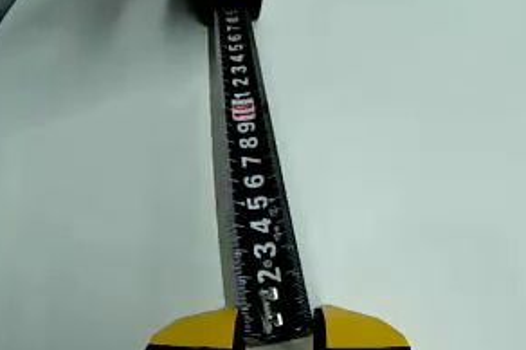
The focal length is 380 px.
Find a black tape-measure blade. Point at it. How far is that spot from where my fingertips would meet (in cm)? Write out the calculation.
Where the fingertips would meet: at (291, 295), depth ≈ 12.5 cm
Black tape-measure blade: at (253, 201), depth ≈ 14.3 cm
Ahead = object depth - fingertip depth = 14.3 - 12.5 = 1.8 cm
Right of the fingertips ≈ -1.4 cm
Down from the fingertips ≈ -3.1 cm
Total distance = sqrt(ahead^2 + right^2 + down^2) = sqrt(1.8^2 + (-1.4)^2 + (-3.1)^2) = 3.8 cm
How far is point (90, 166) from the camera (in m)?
0.172
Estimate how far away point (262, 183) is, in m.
0.150
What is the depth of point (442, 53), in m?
0.237
